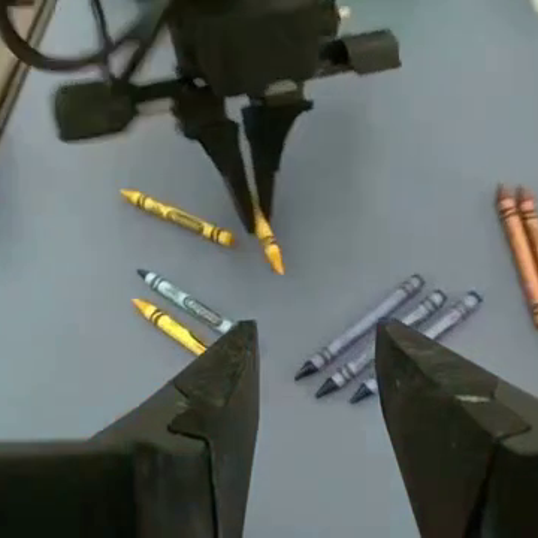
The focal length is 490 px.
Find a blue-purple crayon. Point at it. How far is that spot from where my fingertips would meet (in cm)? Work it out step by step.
Where the fingertips would meet: at (317, 353), depth ~ 10.9 cm
Blue-purple crayon: at (408, 289), depth ~ 27.6 cm
Ahead = object depth - fingertip depth = 27.6 - 10.9 = 16.7 cm
Right of the fingertips ~ 6.8 cm
Down from the fingertips ~ -0.8 cm
Straight-line distance = sqrt(ahead**2 + right**2 + down**2) = sqrt(16.7**2 + 6.8**2 + (-0.8)**2) = 18.0 cm
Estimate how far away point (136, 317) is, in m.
0.30
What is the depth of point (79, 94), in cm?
22.9
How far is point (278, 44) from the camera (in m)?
0.21
